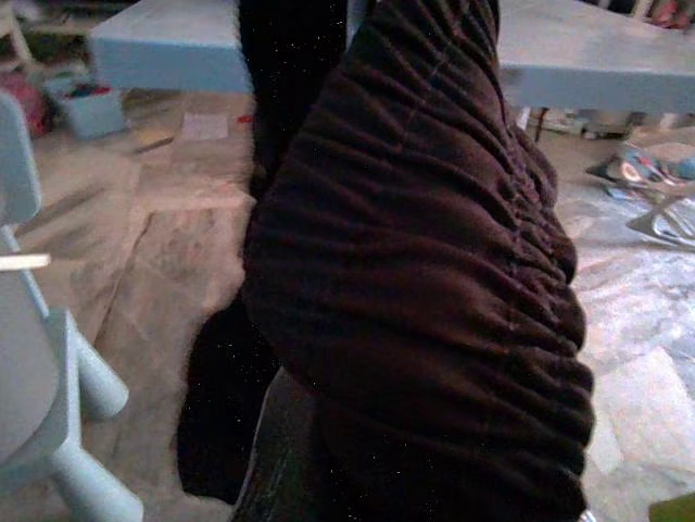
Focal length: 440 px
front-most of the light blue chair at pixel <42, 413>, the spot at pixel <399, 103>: the spot at pixel <399, 103>
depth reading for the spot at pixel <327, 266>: 7 cm
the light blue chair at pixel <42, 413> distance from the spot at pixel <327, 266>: 66 cm
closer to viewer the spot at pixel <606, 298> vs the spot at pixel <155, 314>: the spot at pixel <155, 314>
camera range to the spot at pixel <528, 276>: 7 cm
